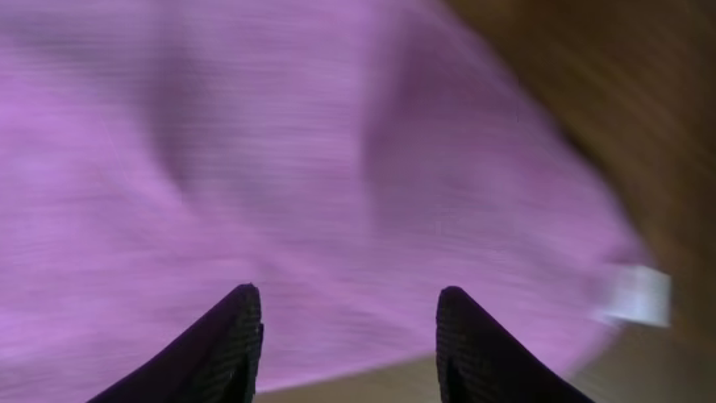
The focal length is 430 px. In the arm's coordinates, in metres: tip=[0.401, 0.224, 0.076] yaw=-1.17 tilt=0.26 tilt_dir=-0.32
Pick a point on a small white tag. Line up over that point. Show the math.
Small white tag: pixel (633, 295)
Going straight down, the gripper lands at: (311, 204)
Gap right in the image ≈ 0.164 m
Gap up in the image ≈ -0.059 m
Image right, in the arm's axes = (cos(yaw), sin(yaw)) = (cos(-1.17), sin(-1.17)) = (0.390, -0.921)
Image up, in the arm's axes = (-sin(yaw), cos(yaw)) = (0.921, 0.390)
Move = gap right · image right + gap up · image up = 0.164 · (0.390, -0.921) + (-0.059) · (0.921, 0.390) = (0.010, -0.174) m
New position = tip + move = (0.401, 0.224) + (0.010, -0.174) = (0.411, 0.050) m
Distance to move = √(0.010² + (-0.174)²) = 0.174 m
Lined up before the move (within 0.02 m)? 0.174 ≥ 0.02, so no
